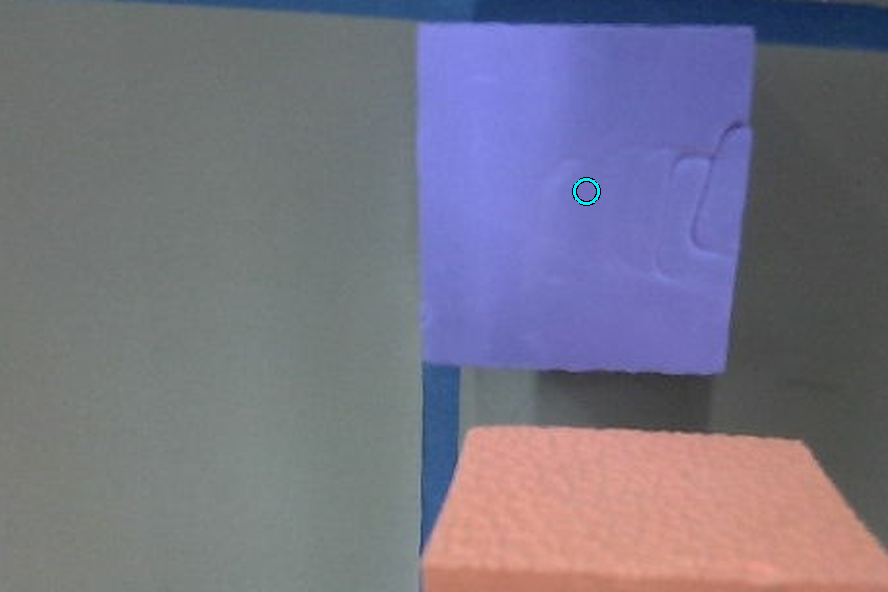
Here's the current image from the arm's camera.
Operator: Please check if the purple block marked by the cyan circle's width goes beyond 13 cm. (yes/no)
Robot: No.
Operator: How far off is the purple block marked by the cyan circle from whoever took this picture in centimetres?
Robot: 16.3
